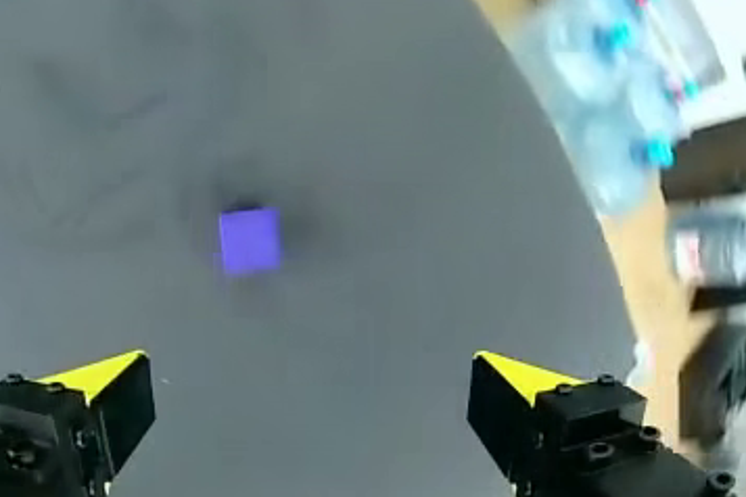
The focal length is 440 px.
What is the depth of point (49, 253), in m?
0.22
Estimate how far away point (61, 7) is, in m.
0.23
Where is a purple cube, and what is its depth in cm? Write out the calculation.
Pixel: (247, 239)
Endpoints: (247, 210), (254, 273)
Apparent size = sqrt((254 - 247)**2 + (273 - 210)**2) = 63 px
Real size ~ 3.1 cm
Depth = focal length * real size / apparent size = 440 * 3.1 / 63 = 21.7 cm
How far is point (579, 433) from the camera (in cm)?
6.1
